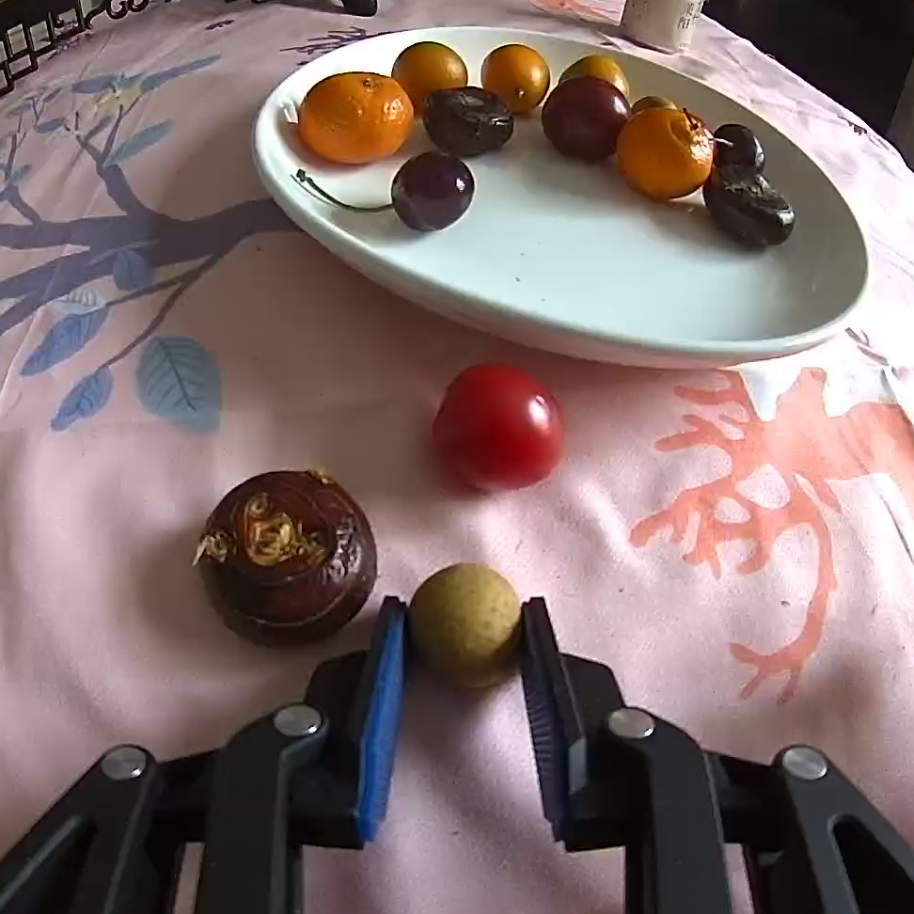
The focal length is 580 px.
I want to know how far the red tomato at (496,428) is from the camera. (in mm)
Approx. 131 millimeters
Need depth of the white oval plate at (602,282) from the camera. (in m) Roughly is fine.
Approx. 0.19 meters
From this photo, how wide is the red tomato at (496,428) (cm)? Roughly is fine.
Approx. 3 centimeters
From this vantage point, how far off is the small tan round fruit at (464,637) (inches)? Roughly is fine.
Approx. 4 inches
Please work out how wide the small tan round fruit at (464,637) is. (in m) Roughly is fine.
Approx. 0.02 meters
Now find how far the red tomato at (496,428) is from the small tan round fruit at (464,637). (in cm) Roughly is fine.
Approx. 5 centimeters
